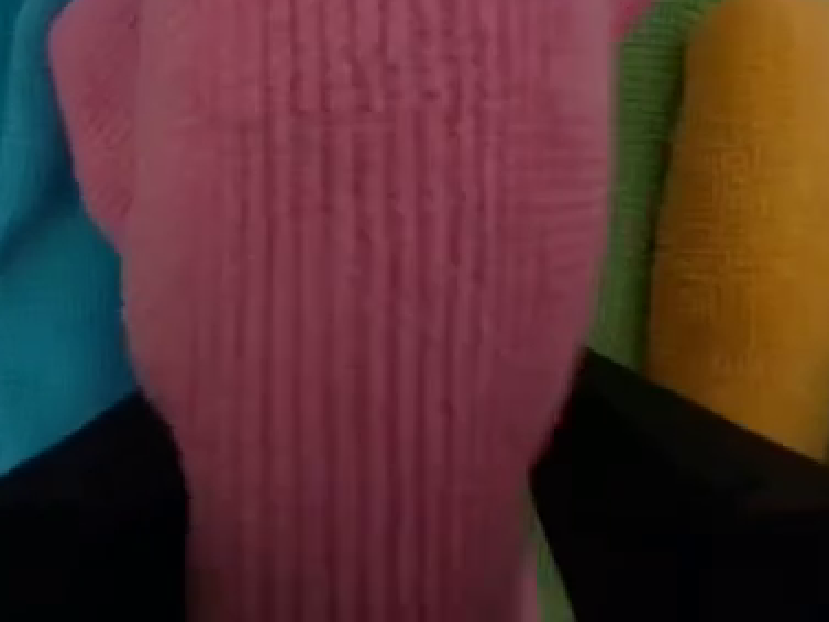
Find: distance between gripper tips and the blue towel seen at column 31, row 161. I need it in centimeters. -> Around 6.2 centimeters, I'd say.
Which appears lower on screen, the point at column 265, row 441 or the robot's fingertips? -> In the 2D image, the point at column 265, row 441 appears lower than the robot's fingertips.
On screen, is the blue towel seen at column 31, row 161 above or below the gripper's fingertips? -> In the photo, the blue towel seen at column 31, row 161 is above the gripper's fingertips.
